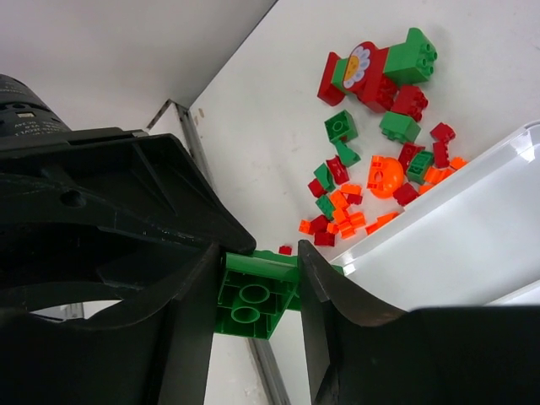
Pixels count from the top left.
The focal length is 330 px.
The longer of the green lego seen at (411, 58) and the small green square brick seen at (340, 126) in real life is the green lego.
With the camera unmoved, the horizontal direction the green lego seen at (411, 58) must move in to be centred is left.
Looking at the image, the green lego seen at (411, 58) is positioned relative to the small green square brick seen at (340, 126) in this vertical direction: up.
